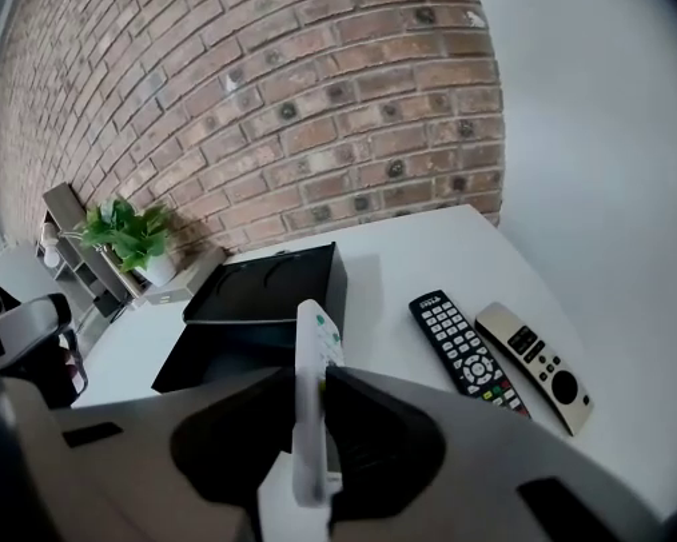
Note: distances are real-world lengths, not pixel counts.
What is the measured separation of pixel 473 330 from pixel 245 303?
0.29 meters

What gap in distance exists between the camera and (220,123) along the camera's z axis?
13.45 inches

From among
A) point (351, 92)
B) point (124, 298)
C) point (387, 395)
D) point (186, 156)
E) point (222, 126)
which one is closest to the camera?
point (387, 395)

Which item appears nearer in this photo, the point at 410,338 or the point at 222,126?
the point at 410,338

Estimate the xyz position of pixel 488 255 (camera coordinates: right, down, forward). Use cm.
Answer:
(25.4, -2.6, 31.1)

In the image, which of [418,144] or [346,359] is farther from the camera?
[418,144]

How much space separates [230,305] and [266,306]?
0.07 meters

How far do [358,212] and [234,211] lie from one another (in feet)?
1.06

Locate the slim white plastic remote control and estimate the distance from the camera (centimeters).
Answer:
(311, 343), 11.3 centimeters

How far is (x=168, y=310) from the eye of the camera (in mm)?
439

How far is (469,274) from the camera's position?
29.5 centimetres

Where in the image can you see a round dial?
[565, 387]

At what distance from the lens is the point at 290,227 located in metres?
0.51

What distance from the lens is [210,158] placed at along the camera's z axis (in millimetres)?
390

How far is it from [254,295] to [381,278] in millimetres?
205

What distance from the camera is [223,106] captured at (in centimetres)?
31.8

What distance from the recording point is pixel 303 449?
79mm

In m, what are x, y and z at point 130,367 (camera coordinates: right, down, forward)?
(-0.475, 0.231, 0.298)

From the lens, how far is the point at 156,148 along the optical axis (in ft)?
1.17
